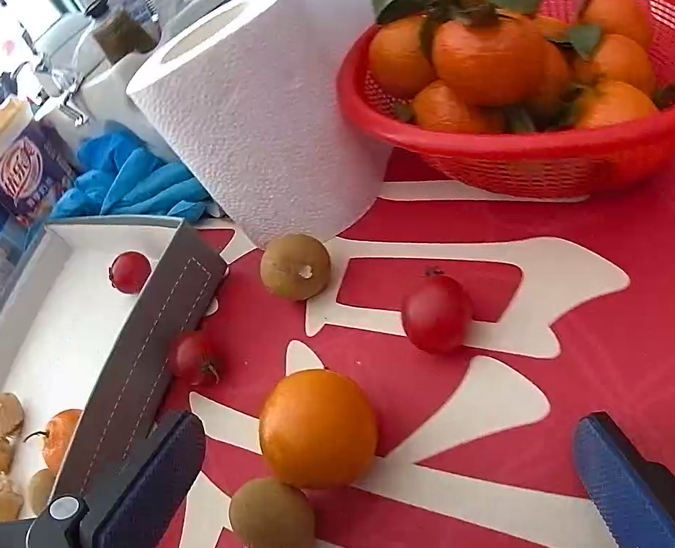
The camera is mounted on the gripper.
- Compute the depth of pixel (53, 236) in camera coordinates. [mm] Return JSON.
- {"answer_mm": 306}
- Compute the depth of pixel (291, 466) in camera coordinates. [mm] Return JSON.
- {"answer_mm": 113}
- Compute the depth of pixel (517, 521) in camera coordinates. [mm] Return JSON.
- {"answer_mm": 99}
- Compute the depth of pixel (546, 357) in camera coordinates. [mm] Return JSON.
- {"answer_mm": 123}
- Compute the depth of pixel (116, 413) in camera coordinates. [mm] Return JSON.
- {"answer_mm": 159}
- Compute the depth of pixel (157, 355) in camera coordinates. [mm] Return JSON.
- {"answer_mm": 177}
